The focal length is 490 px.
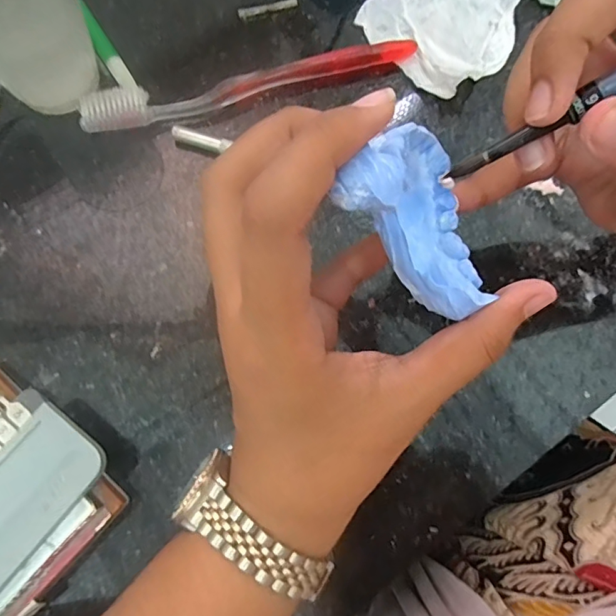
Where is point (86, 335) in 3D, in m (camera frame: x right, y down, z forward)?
(-0.109, 0.013, 0.241)

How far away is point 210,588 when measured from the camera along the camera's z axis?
0.157 meters

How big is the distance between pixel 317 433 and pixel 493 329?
6.2 cm

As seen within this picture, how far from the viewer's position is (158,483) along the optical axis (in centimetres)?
22.4

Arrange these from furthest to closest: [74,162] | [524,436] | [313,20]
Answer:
[313,20], [74,162], [524,436]

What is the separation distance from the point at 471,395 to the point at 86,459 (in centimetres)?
17.6

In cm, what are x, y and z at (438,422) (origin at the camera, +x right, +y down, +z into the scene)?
(6.2, 5.5, 23.5)

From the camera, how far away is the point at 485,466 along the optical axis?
0.758 feet

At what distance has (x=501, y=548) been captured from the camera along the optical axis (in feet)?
0.735

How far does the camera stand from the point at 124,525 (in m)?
0.220

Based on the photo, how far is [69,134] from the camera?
0.877ft

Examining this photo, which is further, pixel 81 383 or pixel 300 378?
pixel 81 383

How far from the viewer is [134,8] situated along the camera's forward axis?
0.292 metres

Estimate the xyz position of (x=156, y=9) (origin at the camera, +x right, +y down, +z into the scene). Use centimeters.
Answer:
(-9.0, -17.8, 29.2)

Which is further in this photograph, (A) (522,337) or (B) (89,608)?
(A) (522,337)

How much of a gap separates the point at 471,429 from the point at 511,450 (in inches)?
0.80

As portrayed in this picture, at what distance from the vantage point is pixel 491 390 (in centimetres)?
24.0

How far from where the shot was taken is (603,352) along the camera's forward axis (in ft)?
0.807

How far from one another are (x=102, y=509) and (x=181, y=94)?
21.8 centimetres

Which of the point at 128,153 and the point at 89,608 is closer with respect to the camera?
the point at 89,608

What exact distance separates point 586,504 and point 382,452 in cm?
11.1

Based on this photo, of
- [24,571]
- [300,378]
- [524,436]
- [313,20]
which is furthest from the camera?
[313,20]

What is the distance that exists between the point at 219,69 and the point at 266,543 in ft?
0.819
